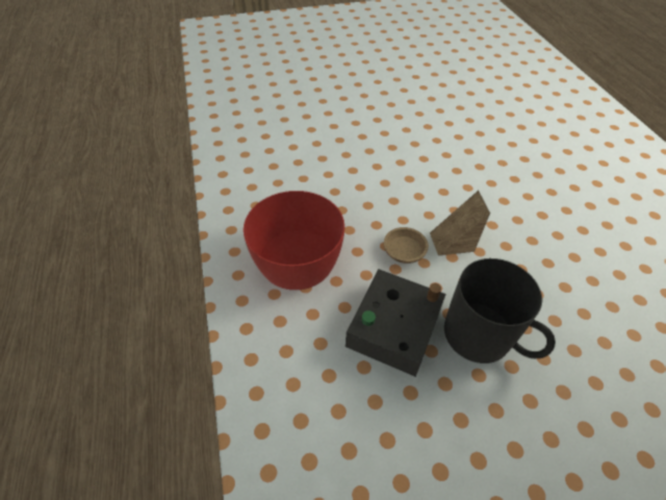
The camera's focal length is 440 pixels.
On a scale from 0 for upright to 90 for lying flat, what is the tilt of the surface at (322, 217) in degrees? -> approx. 10 degrees
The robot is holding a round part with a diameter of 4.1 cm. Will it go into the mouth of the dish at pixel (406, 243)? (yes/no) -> yes
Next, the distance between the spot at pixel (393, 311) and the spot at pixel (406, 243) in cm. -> approx. 16.2 cm
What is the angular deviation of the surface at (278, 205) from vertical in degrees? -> approx. 6 degrees
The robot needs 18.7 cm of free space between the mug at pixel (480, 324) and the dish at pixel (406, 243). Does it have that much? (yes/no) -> no
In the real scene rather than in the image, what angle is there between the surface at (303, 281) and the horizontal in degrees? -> approx. 77 degrees
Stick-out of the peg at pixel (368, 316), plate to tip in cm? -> approx. 1.0 cm
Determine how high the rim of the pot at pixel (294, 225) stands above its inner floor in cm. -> approx. 7.5 cm
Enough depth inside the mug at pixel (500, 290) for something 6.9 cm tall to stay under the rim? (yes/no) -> yes
